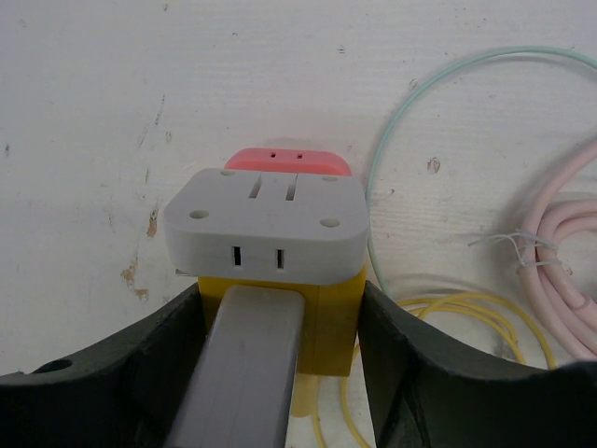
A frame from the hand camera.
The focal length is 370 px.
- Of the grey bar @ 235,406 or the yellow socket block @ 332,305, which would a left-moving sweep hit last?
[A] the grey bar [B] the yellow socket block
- A
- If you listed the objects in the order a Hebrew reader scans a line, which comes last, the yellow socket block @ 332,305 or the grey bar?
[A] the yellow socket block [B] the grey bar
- B
